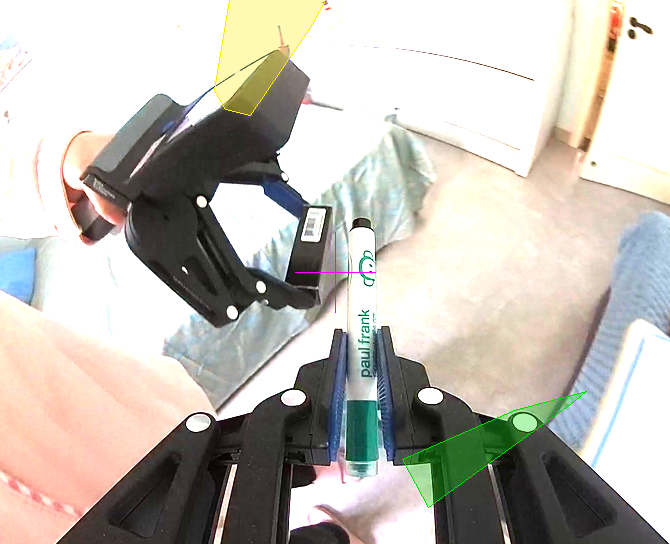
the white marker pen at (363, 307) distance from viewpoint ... 12.5cm
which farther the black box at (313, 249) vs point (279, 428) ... The black box at (313, 249)
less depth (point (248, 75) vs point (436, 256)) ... Point (248, 75)
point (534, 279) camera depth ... 94.4cm
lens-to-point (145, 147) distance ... 12.3cm
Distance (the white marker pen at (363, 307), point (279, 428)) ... 6.8cm
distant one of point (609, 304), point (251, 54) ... Point (251, 54)
